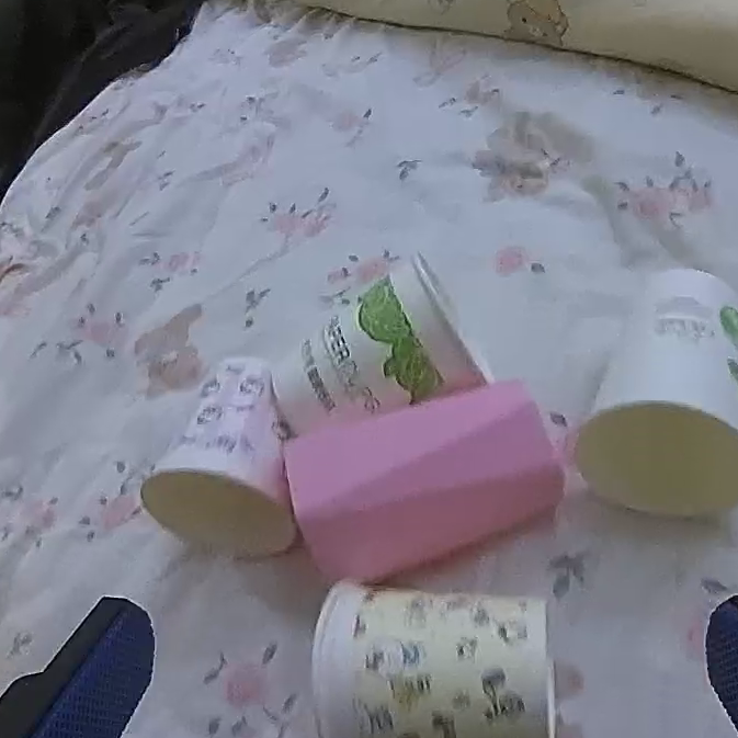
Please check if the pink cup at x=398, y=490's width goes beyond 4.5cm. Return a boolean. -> true
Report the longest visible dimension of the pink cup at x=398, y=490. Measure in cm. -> 9.5cm
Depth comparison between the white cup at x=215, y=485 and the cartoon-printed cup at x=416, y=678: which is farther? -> the white cup
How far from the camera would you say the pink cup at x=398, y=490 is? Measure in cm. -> 23.8cm
